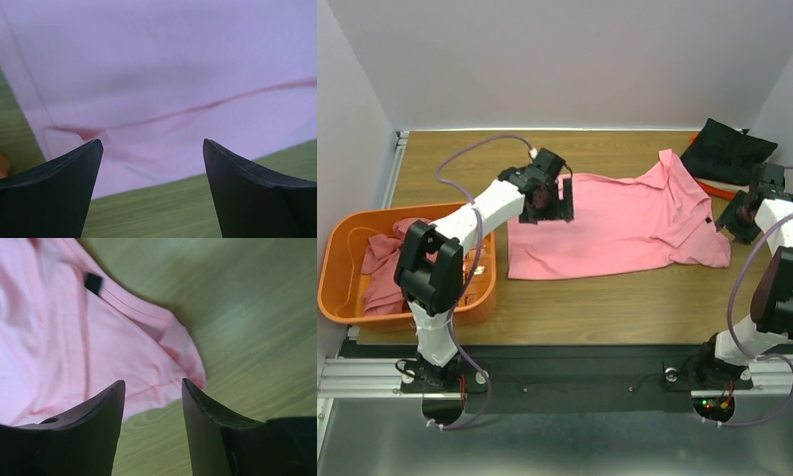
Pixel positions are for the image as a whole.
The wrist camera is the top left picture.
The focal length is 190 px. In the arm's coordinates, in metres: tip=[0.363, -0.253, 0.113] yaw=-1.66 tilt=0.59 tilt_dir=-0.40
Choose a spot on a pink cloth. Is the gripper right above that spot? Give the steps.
Pink cloth: at (163, 64)
Spot straight below the gripper: (139, 110)
Error right in the image ≈ 0.029 m
Error up in the image ≈ 0.054 m
Image right, in the arm's axes = (cos(yaw), sin(yaw)) = (cos(-1.66), sin(-1.66)) = (-0.089, -0.996)
Image up, in the arm's axes = (-sin(yaw), cos(yaw)) = (0.996, -0.089)
Move = error right * image right + error up * image up = 0.029 * (-0.089, -0.996) + 0.054 * (0.996, -0.089) = (0.051, -0.034) m
Target = tip + move = (0.363, -0.253) + (0.051, -0.034) = (0.414, -0.287) m
Length of the move = sqrt(0.051^2 + (-0.034)^2) = 0.061 m
Lined up (within 0.02 m)? 0.061 >= 0.02, so no
